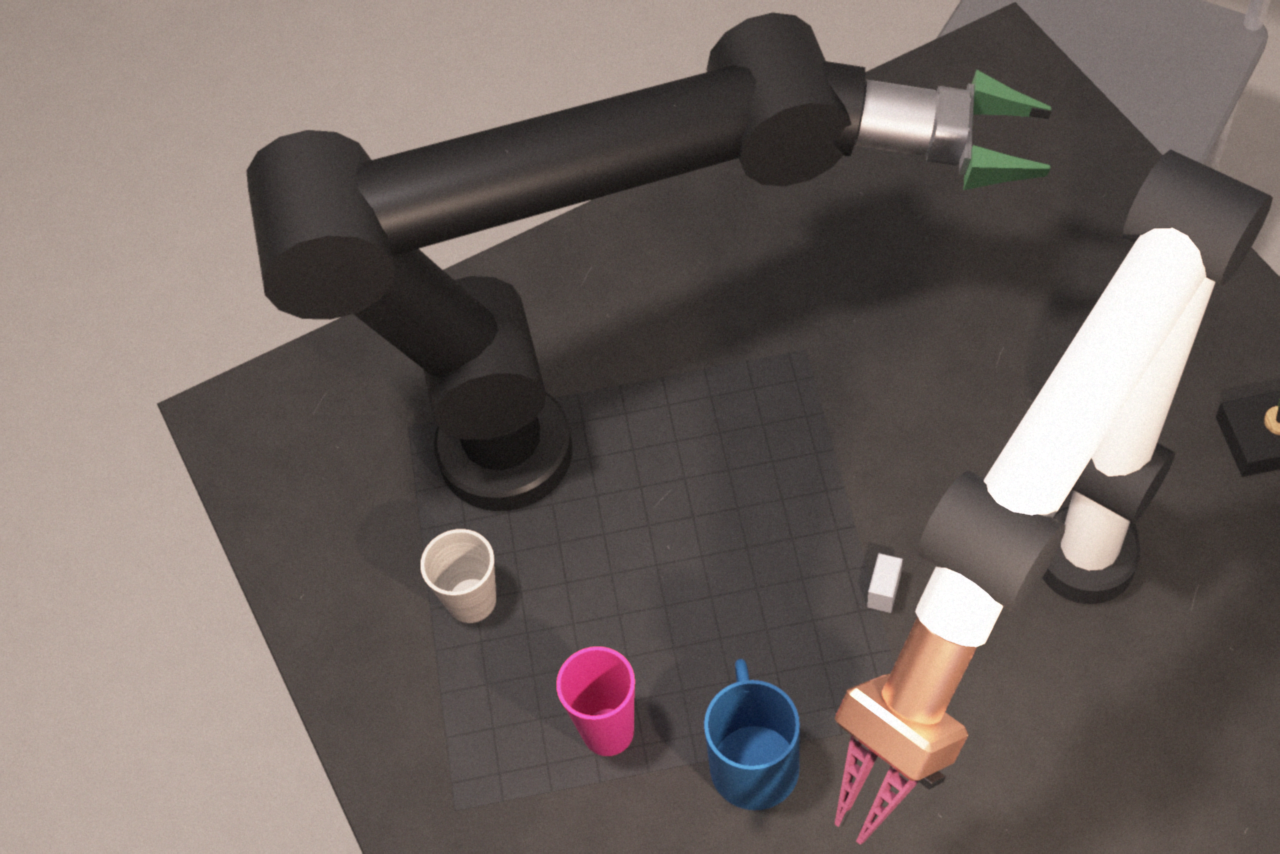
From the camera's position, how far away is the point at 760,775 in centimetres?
142.7

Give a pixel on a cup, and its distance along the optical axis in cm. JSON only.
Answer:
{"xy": [598, 694], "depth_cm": 153.3}

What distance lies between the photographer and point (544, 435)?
5.517ft

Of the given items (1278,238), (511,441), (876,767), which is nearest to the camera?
(876,767)

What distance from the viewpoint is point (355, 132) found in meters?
3.190

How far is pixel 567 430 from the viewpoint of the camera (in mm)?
1685

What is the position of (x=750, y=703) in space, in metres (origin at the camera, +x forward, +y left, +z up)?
(1.492, -0.097, -0.242)

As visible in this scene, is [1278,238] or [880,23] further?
[880,23]

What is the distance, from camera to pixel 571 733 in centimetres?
155.1

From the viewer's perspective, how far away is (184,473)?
282.0 cm

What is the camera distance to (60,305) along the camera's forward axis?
9.937 ft

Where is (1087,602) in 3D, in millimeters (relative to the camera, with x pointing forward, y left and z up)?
(1571, -412, -162)

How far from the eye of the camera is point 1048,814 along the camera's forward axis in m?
1.477

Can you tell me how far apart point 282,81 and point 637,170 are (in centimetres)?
201.4

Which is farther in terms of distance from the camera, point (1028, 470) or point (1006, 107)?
point (1006, 107)

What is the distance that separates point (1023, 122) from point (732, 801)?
2.775 feet

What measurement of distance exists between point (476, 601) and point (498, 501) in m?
0.124

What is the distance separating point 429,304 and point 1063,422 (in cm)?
55.3
